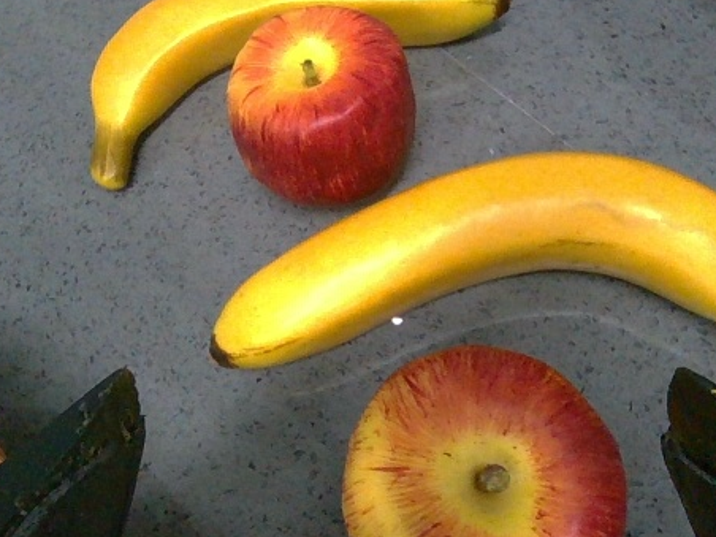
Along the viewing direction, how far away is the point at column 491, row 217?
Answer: approximately 20.3 cm
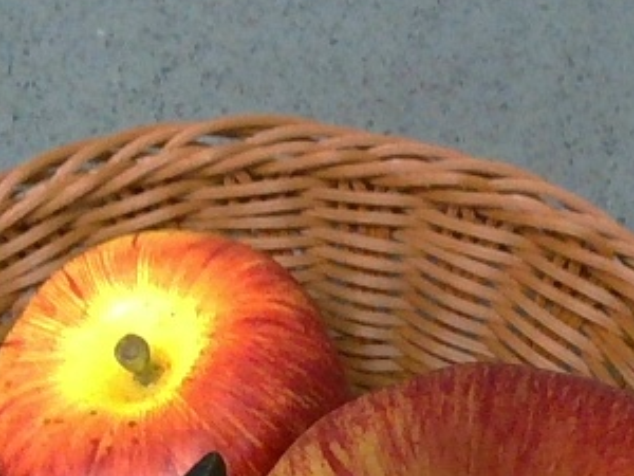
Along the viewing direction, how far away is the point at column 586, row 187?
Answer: approximately 27.7 cm
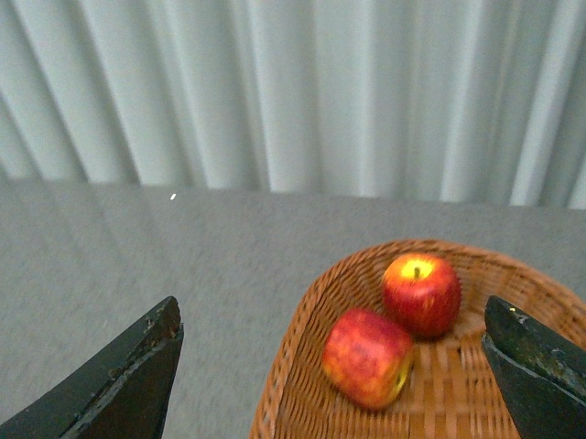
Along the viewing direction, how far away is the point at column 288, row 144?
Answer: approximately 61.7 cm
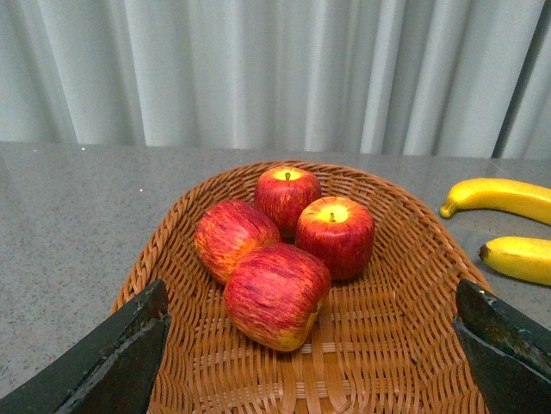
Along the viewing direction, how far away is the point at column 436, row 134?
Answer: approximately 63.5 cm
